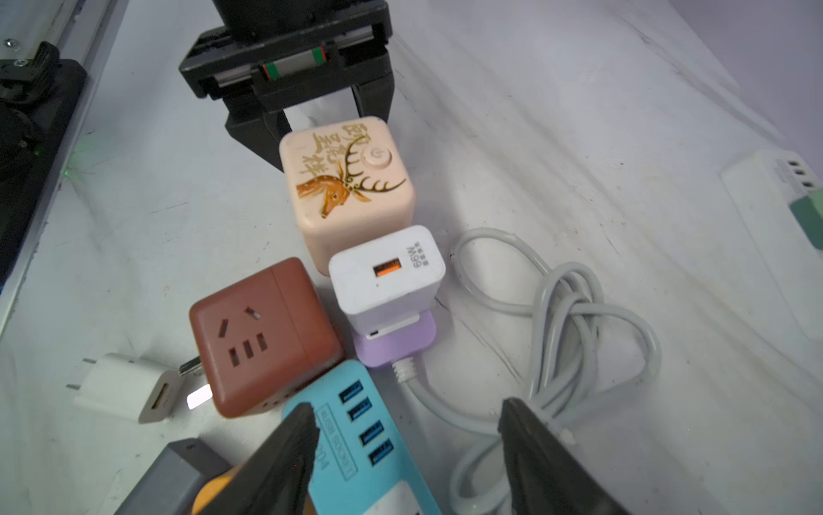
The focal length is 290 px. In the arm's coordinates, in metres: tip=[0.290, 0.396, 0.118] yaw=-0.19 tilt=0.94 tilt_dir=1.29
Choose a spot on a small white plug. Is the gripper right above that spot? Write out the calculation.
Small white plug: pixel (129, 385)
Where the gripper would land: (393, 416)
Offset right in the picture ≈ -0.141 m
Offset up in the picture ≈ 0.012 m
Picture right, in the arm's axes = (cos(yaw), sin(yaw)) = (cos(-0.19), sin(-0.19)) = (0.982, -0.189)
Picture up, in the arm's axes = (-sin(yaw), cos(yaw)) = (0.189, 0.982)
Move = offset right × picture right + offset up × picture up = -0.141 × (0.982, -0.189) + 0.012 × (0.189, 0.982) = (-0.136, 0.038) m
Goal = tip + move = (0.290, 0.396) + (-0.136, 0.038) = (0.154, 0.434) m
Length of the move = √((-0.136)² + 0.038²) = 0.141 m
Lined up (within 0.02 m)? 0.141 ≥ 0.02, so no
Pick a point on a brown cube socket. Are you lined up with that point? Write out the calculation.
Brown cube socket: pixel (262, 334)
Where the gripper would land: (393, 416)
Offset right in the picture ≈ -0.066 m
Offset up in the picture ≈ 0.031 m
Picture right, in the arm's axes = (cos(yaw), sin(yaw)) = (cos(-0.19), sin(-0.19)) = (0.982, -0.189)
Picture up, in the arm's axes = (-sin(yaw), cos(yaw)) = (0.189, 0.982)
Move = offset right × picture right + offset up × picture up = -0.066 × (0.982, -0.189) + 0.031 × (0.189, 0.982) = (-0.059, 0.043) m
Goal = tip + move = (0.290, 0.396) + (-0.059, 0.043) = (0.231, 0.439) m
Length of the move = √((-0.059)² + 0.043²) = 0.073 m
Lined up (within 0.02 m)? 0.073 ≥ 0.02, so no
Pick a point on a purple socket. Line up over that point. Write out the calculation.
Purple socket: pixel (401, 341)
Where the gripper would land: (393, 416)
Offset right in the picture ≈ 0.003 m
Offset up in the picture ≈ 0.036 m
Picture right, in the arm's axes = (cos(yaw), sin(yaw)) = (cos(-0.19), sin(-0.19)) = (0.982, -0.189)
Picture up, in the arm's axes = (-sin(yaw), cos(yaw)) = (0.189, 0.982)
Move = offset right × picture right + offset up × picture up = 0.003 × (0.982, -0.189) + 0.036 × (0.189, 0.982) = (0.010, 0.035) m
Goal = tip + move = (0.290, 0.396) + (0.010, 0.035) = (0.300, 0.431) m
Length of the move = √(0.010² + 0.035²) = 0.036 m
Already lined up (within 0.02 m)? 0.036 ≥ 0.02, so no
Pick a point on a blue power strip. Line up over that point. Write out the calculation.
Blue power strip: pixel (355, 428)
Where the gripper would land: (393, 416)
Offset right in the picture ≈ -0.019 m
Offset up in the picture ≈ -0.006 m
Picture right, in the arm's axes = (cos(yaw), sin(yaw)) = (cos(-0.19), sin(-0.19)) = (0.982, -0.189)
Picture up, in the arm's axes = (-sin(yaw), cos(yaw)) = (0.189, 0.982)
Move = offset right × picture right + offset up × picture up = -0.019 × (0.982, -0.189) + (-0.006) × (0.189, 0.982) = (-0.020, -0.002) m
Goal = tip + move = (0.290, 0.396) + (-0.020, -0.002) = (0.270, 0.394) m
Length of the move = √((-0.020)² + (-0.002)²) = 0.02010 m
Already lined up (within 0.02 m)? 0.02010 ≥ 0.02, so no
